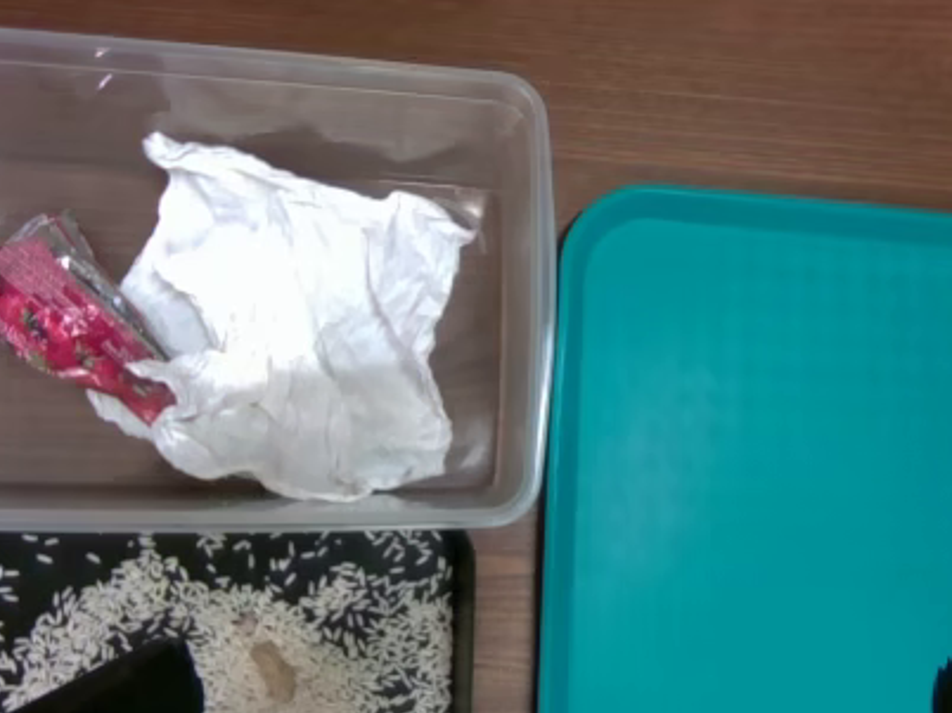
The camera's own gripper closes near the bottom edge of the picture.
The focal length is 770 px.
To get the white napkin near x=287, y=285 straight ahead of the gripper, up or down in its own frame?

down

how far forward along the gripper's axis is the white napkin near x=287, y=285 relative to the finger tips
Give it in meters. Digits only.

0.289

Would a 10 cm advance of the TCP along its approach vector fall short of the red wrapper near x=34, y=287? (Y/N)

Y.

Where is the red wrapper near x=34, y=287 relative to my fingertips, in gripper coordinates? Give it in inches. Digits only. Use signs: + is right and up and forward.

[-9.5, -1.1, 10.2]

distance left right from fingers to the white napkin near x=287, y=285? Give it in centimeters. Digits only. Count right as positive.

-13.8

